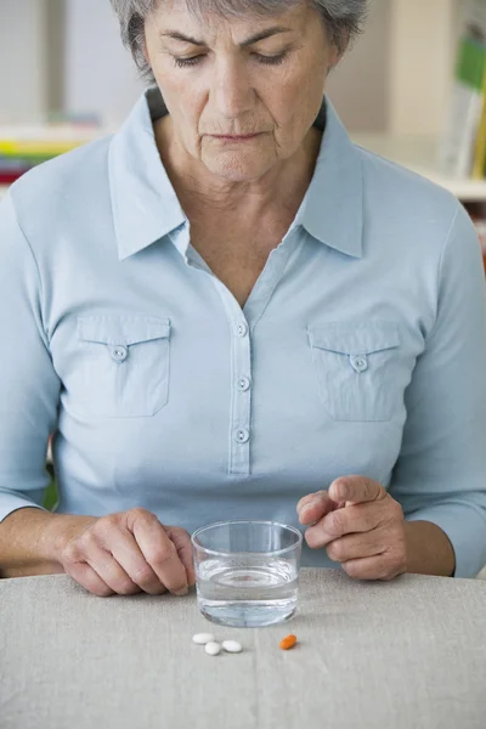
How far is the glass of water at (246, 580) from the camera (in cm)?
143.8
